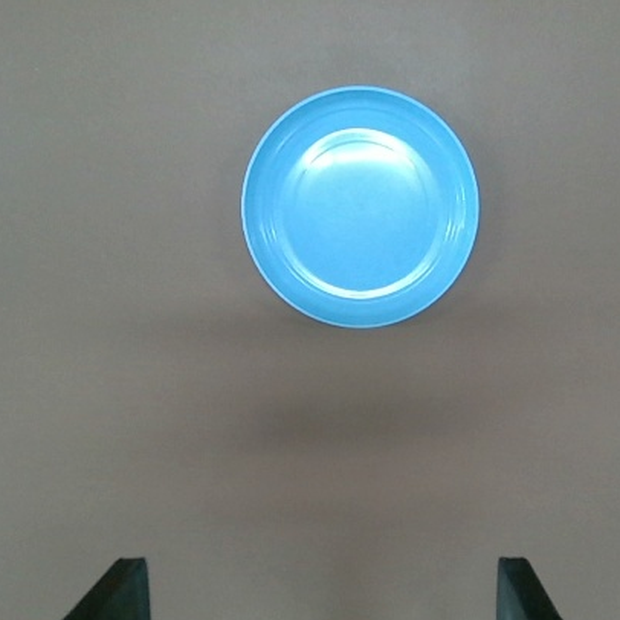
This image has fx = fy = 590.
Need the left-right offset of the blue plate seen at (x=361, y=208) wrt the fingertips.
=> 9 millimetres right
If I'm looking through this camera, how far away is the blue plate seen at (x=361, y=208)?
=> about 509 millimetres
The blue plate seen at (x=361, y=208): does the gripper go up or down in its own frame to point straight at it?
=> up
